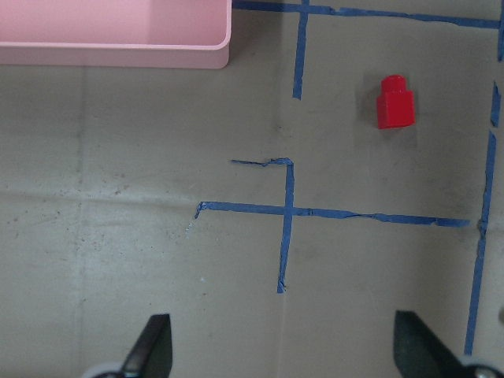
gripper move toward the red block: 14.5 centimeters right, 12.6 centimeters up, 25.9 centimeters forward
